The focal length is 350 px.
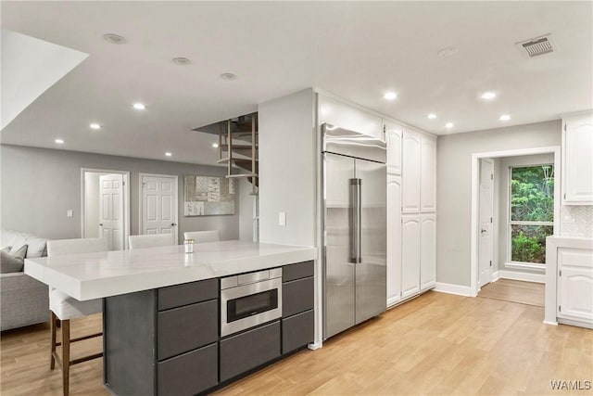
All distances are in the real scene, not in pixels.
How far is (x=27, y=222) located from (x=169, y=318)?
5.67 metres

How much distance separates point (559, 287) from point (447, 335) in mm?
1456

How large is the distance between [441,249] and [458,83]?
9.54 ft

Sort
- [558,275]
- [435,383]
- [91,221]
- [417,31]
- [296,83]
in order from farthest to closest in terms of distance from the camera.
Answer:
[91,221]
[558,275]
[296,83]
[435,383]
[417,31]

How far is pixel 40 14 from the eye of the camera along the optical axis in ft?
6.27

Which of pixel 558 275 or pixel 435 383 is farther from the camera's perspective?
pixel 558 275

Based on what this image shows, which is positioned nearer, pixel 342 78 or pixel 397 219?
pixel 342 78

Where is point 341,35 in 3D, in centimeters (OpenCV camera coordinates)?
(28, -102, 218)

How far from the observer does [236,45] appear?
2.30m

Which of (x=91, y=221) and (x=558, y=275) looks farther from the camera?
(x=91, y=221)

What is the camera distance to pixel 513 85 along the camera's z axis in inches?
123

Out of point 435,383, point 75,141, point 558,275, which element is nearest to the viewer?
point 435,383

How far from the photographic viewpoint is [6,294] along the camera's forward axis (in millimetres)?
3514

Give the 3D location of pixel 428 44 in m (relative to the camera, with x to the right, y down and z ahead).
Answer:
(0.87, -1.02, 2.29)

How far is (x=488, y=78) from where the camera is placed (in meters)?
2.93

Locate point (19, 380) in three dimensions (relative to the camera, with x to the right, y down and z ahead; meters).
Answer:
(-2.09, 1.38, 2.62)

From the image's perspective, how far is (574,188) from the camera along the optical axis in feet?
13.1

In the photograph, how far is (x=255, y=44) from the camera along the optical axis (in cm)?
229

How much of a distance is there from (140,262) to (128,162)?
5.71m

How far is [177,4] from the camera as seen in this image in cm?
182

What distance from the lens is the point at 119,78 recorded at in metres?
2.88

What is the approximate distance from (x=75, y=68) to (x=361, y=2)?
2.19 metres

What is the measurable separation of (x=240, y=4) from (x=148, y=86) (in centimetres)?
163
